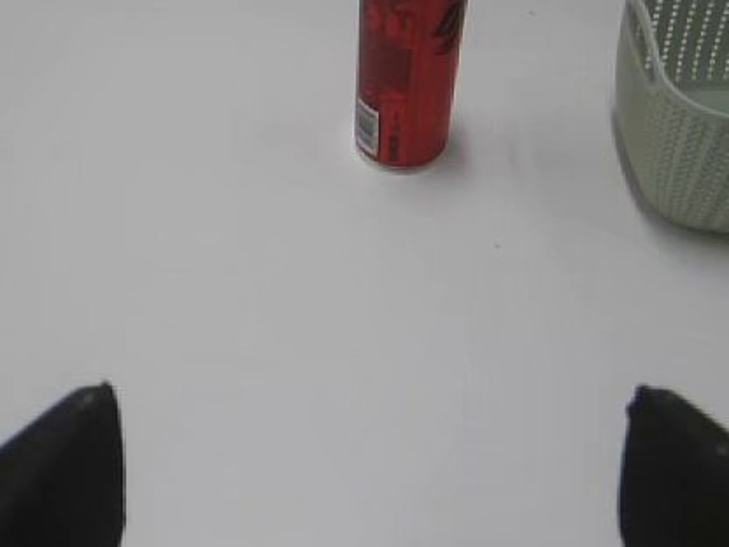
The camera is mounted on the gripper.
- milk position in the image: can't see any milk
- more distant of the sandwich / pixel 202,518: not visible
- can position in the image: 412,34
- pixel of the bare white table: 195,281
